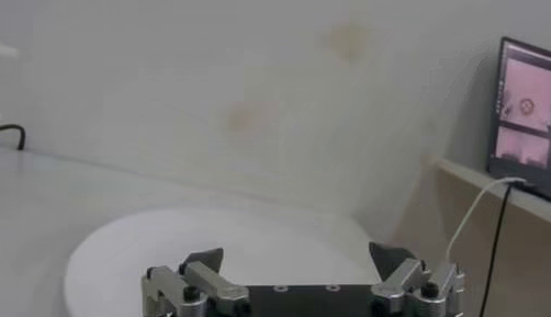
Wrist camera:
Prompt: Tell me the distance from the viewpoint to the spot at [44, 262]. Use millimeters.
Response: 353 mm

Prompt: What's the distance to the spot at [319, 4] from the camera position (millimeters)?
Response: 643 mm

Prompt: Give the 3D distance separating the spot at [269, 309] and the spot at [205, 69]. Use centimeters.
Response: 55.0 cm

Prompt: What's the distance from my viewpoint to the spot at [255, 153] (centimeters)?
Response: 68.2 cm

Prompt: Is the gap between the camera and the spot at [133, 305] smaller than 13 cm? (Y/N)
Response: N

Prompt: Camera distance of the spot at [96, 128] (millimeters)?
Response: 633 mm

